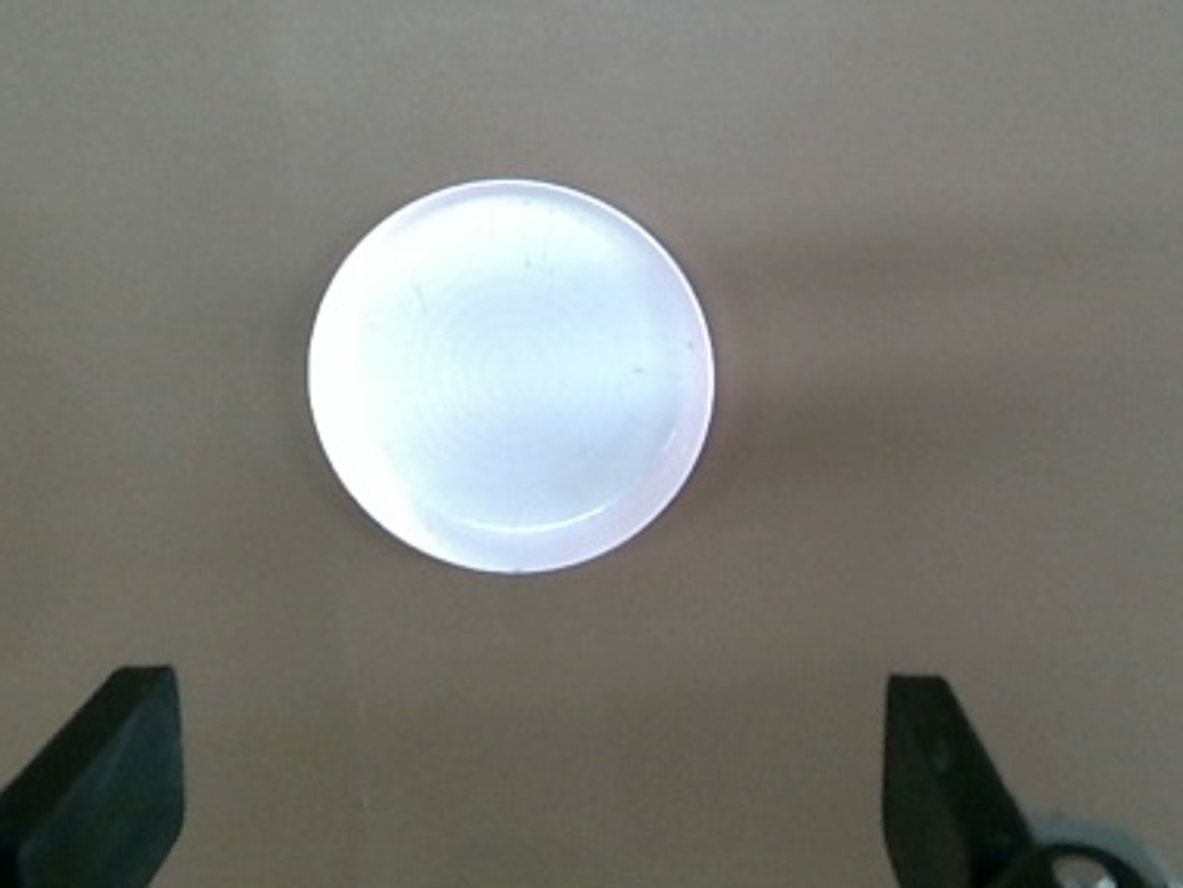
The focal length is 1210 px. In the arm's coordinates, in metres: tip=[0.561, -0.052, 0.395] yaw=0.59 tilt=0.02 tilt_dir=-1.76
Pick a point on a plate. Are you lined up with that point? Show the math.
Plate: at (510, 355)
Going straight down, the gripper lands at: (609, 281)
Gap right in the image ≈ -0.047 m
Gap up in the image ≈ -0.035 m
Image right, in the arm's axes = (cos(yaw), sin(yaw)) = (cos(0.59), sin(0.59)) = (0.831, 0.556)
Image up, in the arm's axes = (-sin(yaw), cos(yaw)) = (-0.556, 0.831)
Move = gap right × image right + gap up × image up = -0.047 × (0.831, 0.556) + (-0.035) × (-0.556, 0.831) = (-0.020, -0.055) m
New position = tip + move = (0.561, -0.052) + (-0.020, -0.055) = (0.541, -0.107) m
Length of the move = √((-0.020)² + (-0.055)²) = 0.059 m
Lined up (within 0.02 m)? 0.059 ≥ 0.02, so no
